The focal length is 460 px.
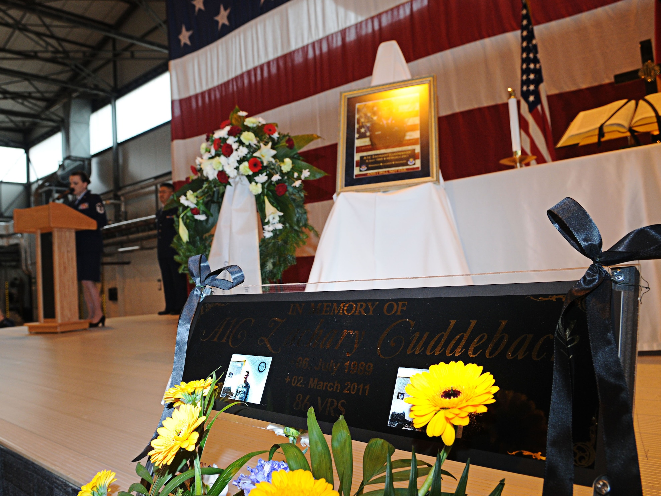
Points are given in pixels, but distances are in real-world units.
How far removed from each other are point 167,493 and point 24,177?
17.0 meters

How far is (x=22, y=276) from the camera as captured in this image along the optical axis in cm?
1445

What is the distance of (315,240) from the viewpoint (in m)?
3.61

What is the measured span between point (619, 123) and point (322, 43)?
8.19ft

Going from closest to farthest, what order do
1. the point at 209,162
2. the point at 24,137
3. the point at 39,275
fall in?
the point at 209,162 < the point at 39,275 < the point at 24,137

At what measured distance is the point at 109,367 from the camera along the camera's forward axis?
1.73m

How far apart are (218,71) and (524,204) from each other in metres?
3.69

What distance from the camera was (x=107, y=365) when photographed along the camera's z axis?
178 centimetres

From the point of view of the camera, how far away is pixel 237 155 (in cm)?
187

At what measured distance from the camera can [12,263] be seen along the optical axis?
1465 centimetres

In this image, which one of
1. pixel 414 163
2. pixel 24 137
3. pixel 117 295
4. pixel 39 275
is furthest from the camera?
pixel 24 137

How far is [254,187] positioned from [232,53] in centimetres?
292

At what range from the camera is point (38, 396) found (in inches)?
51.1

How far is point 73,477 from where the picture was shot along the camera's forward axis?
0.69m

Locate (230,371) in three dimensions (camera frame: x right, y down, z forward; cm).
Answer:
(-13, 16, 59)

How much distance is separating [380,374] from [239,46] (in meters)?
4.29

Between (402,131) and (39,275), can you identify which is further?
(39,275)

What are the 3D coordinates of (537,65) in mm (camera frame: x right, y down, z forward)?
(1041, -918, 2304)

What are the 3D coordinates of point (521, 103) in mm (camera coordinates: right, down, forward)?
(1057, -799, 2529)

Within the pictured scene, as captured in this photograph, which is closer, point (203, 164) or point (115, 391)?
point (115, 391)

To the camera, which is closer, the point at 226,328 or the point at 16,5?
the point at 226,328

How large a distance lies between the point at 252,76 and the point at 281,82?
1.20 ft

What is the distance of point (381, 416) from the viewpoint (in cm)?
46
